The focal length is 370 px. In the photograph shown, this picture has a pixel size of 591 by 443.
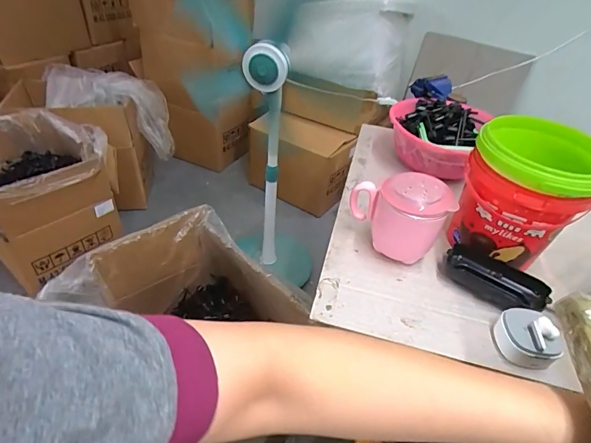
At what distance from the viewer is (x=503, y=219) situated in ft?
1.349

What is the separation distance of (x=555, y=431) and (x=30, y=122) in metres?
1.528

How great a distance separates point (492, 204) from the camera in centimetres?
41.1

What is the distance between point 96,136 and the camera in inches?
44.93

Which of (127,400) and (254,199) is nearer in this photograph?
(127,400)

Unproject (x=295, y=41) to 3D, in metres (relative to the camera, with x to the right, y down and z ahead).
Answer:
(0.001, -0.600, 1.243)

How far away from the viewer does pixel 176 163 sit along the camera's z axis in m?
1.775

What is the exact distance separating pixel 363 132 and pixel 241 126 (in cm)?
113.5

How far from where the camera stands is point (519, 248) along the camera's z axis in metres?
0.430

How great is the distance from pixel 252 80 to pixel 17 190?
26.08 inches

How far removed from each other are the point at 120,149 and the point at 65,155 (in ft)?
0.581

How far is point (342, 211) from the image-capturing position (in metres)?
0.526

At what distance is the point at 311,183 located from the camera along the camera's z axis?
5.099 ft

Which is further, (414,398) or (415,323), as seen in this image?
(415,323)

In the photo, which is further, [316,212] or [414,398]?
[316,212]

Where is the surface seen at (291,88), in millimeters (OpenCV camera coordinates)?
(-13, -477, 1338)

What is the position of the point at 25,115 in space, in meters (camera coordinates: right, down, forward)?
(-0.904, -0.355, 1.248)

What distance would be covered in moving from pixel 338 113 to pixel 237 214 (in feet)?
2.110

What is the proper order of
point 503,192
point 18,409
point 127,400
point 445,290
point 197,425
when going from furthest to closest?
point 445,290 → point 503,192 → point 197,425 → point 127,400 → point 18,409

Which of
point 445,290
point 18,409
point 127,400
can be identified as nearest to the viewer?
point 18,409

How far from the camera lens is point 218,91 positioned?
104.3 centimetres

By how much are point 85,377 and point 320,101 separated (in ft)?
4.574

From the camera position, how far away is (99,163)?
1079mm
